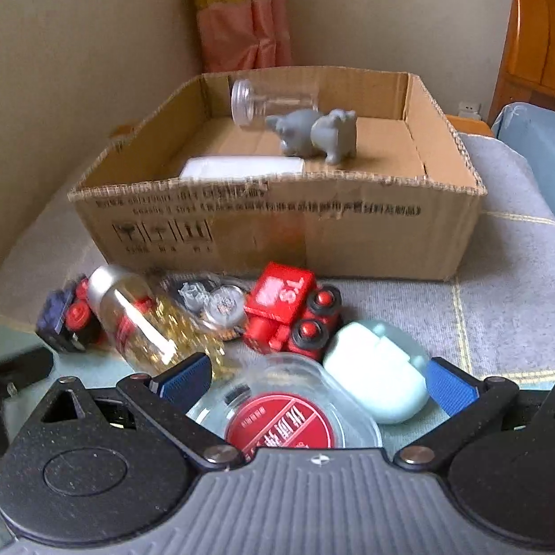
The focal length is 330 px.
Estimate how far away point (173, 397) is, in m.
0.096
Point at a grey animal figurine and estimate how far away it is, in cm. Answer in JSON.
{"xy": [305, 132], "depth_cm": 25.4}
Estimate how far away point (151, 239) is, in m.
0.189
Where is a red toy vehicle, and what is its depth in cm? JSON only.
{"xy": [292, 314], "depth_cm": 16.9}
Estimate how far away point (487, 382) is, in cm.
9.1
